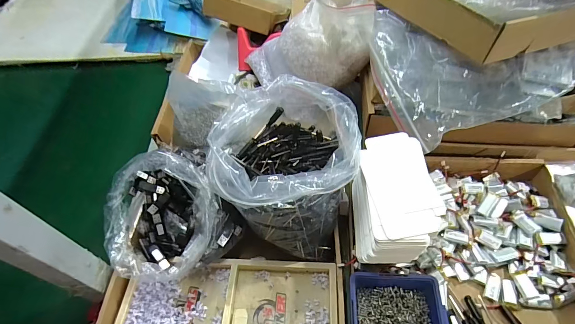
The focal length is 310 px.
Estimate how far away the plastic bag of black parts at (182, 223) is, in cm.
51.2
